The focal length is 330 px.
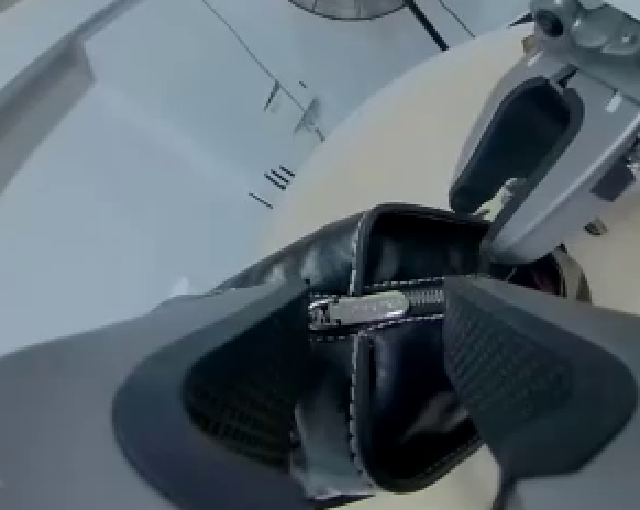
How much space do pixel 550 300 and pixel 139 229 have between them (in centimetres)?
114.0

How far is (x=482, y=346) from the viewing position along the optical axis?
0.082 meters

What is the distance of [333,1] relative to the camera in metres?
0.962

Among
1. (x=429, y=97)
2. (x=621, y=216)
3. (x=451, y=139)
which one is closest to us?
(x=621, y=216)

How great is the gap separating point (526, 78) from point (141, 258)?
1.102 meters

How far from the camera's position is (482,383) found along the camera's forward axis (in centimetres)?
8.6

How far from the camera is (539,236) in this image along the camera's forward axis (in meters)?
0.134

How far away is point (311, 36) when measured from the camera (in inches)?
50.88

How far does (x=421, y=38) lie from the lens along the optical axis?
4.083ft

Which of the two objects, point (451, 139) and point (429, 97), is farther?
point (429, 97)

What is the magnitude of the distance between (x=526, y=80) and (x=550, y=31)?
0.033 m

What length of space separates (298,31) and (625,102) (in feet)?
5.055

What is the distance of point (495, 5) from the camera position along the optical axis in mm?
1052

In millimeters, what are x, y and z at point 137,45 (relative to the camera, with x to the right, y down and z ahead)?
(-725, -716, 1014)

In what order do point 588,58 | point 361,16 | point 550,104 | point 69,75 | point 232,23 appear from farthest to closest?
point 232,23, point 361,16, point 69,75, point 550,104, point 588,58

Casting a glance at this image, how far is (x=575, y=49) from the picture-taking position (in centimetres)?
11.0

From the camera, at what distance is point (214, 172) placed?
4.118 ft

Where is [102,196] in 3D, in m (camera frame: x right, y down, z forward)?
(-0.664, -0.132, 0.947)

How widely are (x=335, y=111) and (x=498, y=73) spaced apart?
1.334 m

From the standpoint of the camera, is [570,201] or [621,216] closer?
[570,201]

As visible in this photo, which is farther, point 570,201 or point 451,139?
point 451,139

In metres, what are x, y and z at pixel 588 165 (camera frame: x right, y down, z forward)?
(0.108, -0.028, 0.106)

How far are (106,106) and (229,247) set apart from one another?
651 mm
